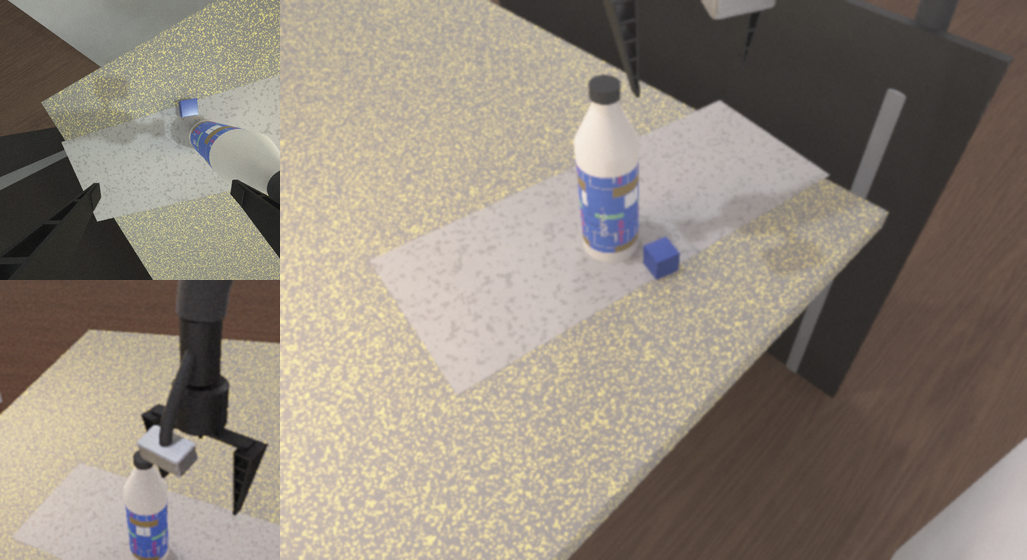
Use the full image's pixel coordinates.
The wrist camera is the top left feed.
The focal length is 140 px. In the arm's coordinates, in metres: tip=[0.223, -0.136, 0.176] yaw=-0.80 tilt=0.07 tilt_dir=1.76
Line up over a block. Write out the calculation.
Block: pixel (188, 107)
Going straight down, the gripper lands at: (162, 139)
Offset right in the picture ~ 0.048 m
Offset up in the picture ~ 0.065 m
Picture right, in the arm's axes = (cos(yaw), sin(yaw)) = (cos(-0.80), sin(-0.80)) = (0.697, -0.717)
Picture up, in the arm's axes = (-sin(yaw), cos(yaw)) = (0.717, 0.697)
Move = offset right * picture right + offset up * picture up = 0.048 * (0.697, -0.717) + 0.065 * (0.717, 0.697) = (0.080, 0.011) m
Goal = tip + move = (0.223, -0.136) + (0.080, 0.011) = (0.303, -0.125) m
Distance to move = sqrt(0.080**2 + 0.011**2) = 0.081 m
Lined up before moving (within 0.02 m)? 0.081 >= 0.02, so no
